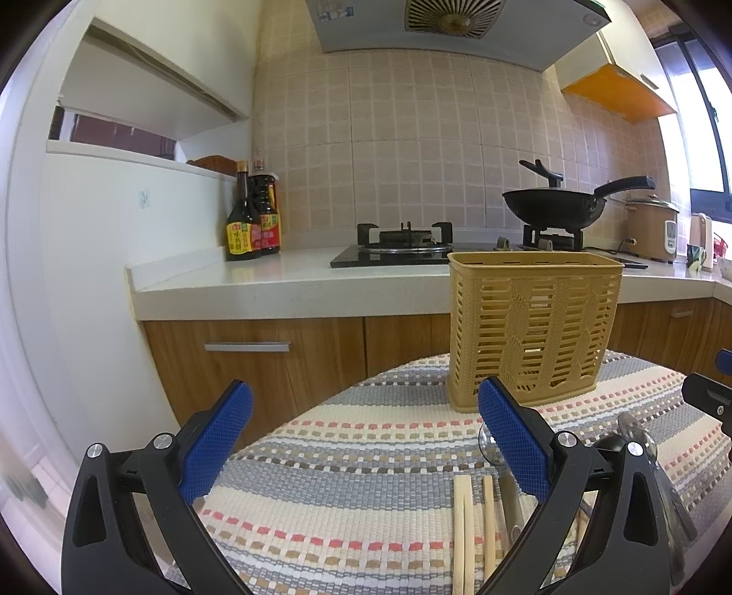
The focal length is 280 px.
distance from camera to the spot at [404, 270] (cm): 37.5
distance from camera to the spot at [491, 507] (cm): 14.4
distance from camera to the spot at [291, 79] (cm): 75.6
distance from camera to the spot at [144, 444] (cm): 33.8
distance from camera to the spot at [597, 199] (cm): 46.3
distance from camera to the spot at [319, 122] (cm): 81.1
